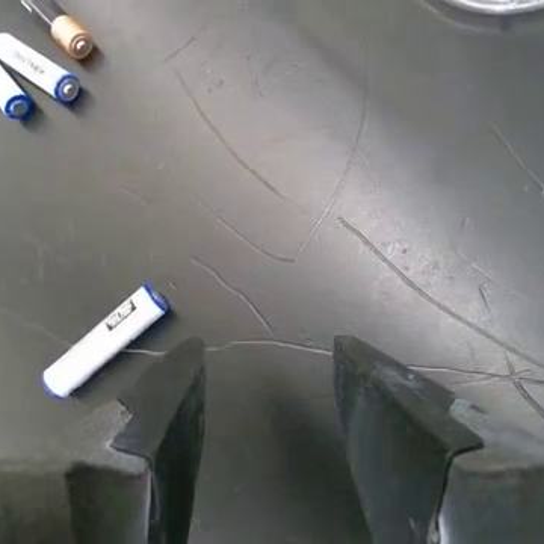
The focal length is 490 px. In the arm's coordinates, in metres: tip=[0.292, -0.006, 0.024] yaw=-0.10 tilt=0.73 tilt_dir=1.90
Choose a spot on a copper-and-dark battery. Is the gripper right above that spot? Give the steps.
Copper-and-dark battery: at (70, 35)
Spot straight below the gripper: (291, 371)
Error right in the image ≈ -0.072 m
Error up in the image ≈ 0.120 m
Image right, in the arm's axes = (cos(yaw), sin(yaw)) = (cos(-0.10), sin(-0.10)) = (0.995, -0.100)
Image up, in the arm's axes = (-sin(yaw), cos(yaw)) = (0.100, 0.995)
Move = error right · image right + error up · image up = -0.072 · (0.995, -0.100) + 0.120 · (0.100, 0.995) = (-0.060, 0.127) m
Target = tip + move = (0.292, -0.006) + (-0.060, 0.127) = (0.232, 0.121) m
Length of the move = √((-0.060)² + 0.127²) = 0.140 m
Lined up (within 0.02 m)? 0.140 ≥ 0.02, so no
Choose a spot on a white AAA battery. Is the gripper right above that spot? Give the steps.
White AAA battery: at (23, 59)
Spot straight below the gripper: (291, 371)
Error right in the image ≈ -0.092 m
Error up in the image ≈ 0.114 m
Image right, in the arm's axes = (cos(yaw), sin(yaw)) = (cos(-0.10), sin(-0.10)) = (0.995, -0.100)
Image up, in the arm's axes = (-sin(yaw), cos(yaw)) = (0.100, 0.995)
Move = error right · image right + error up · image up = -0.092 · (0.995, -0.100) + 0.114 · (0.100, 0.995) = (-0.080, 0.123) m
Target = tip + move = (0.292, -0.006) + (-0.080, 0.123) = (0.212, 0.117) m
Length of the move = √((-0.080)² + 0.123²) = 0.147 m
Lined up (within 0.02 m)? 0.147 ≥ 0.02, so no
